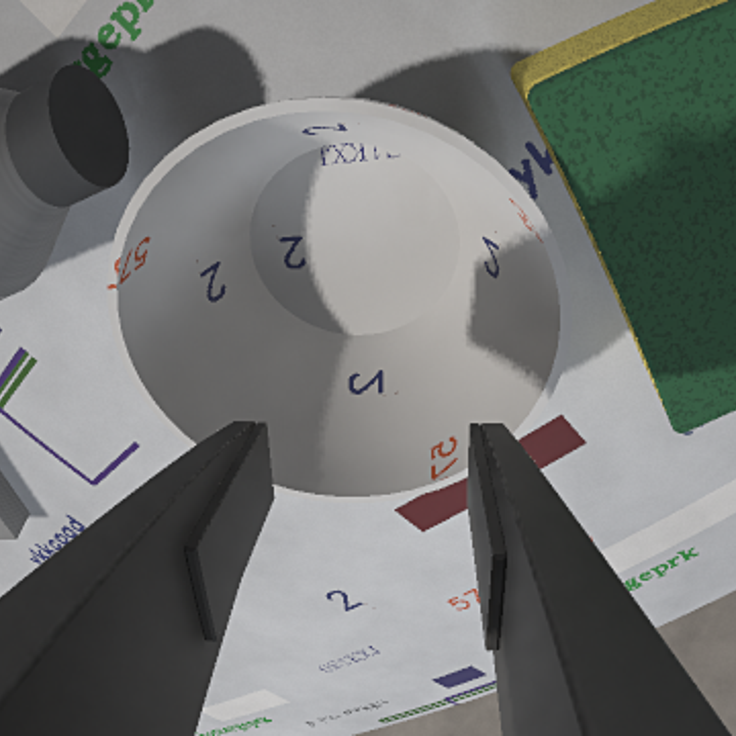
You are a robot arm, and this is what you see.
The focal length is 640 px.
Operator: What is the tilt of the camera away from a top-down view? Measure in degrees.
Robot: 36
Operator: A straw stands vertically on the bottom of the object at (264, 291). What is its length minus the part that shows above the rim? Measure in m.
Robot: 0.046
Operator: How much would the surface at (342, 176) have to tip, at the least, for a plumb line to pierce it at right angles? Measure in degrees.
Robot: 0
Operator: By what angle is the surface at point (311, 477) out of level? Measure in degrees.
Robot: 80
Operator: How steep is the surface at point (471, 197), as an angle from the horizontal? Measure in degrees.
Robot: 63
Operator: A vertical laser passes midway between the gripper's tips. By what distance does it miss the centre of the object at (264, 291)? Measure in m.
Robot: 0.016
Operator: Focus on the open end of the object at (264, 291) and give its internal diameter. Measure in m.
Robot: 0.094
